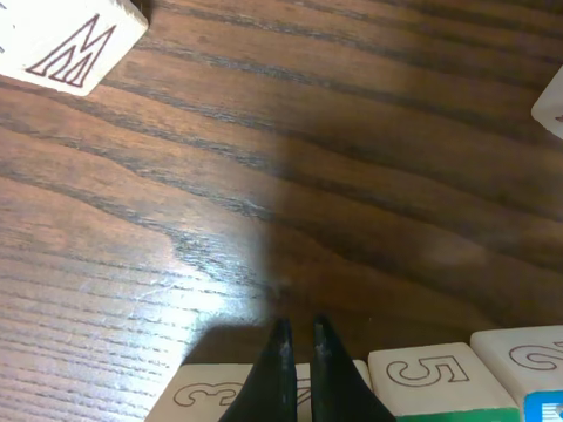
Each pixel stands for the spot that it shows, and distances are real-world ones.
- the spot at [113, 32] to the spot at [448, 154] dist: 10 centimeters.
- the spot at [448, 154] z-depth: 11 centimeters.
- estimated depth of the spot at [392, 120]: 11 centimeters.
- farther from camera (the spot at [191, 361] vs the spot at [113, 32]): The spot at [191, 361].
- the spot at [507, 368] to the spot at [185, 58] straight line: 12 centimeters.
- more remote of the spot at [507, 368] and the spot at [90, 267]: The spot at [90, 267].
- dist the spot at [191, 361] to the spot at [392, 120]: 10 centimeters.
